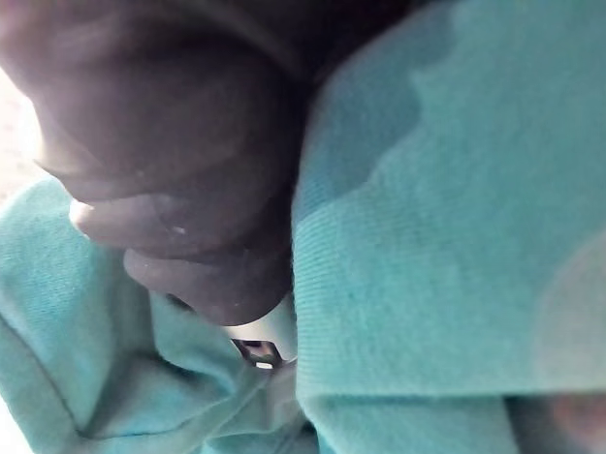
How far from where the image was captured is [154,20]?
3.5 centimetres

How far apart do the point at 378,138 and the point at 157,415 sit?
9.2cm

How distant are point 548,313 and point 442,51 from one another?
35mm

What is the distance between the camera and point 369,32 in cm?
4.6

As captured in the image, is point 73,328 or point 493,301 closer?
point 493,301

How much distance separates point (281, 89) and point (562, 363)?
0.053m

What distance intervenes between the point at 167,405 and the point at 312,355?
0.192 feet

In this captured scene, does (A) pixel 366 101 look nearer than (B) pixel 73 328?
Yes

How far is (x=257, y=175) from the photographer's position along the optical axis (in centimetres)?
4.9

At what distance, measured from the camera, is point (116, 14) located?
0.110 ft

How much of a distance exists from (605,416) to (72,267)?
0.320ft

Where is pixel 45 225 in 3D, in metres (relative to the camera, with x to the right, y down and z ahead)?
(-0.061, 0.000, 0.067)

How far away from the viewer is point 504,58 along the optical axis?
37mm

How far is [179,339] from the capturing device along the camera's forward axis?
0.078 metres

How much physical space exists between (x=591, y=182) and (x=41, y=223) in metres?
0.100

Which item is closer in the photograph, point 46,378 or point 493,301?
point 493,301

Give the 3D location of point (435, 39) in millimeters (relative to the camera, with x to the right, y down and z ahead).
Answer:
(17, -25, 40)

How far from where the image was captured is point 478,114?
0.038m

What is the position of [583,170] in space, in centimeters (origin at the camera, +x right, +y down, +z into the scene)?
(3.1, -0.6, 3.3)

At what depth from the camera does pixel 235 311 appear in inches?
2.64

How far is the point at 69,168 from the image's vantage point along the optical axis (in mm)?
44
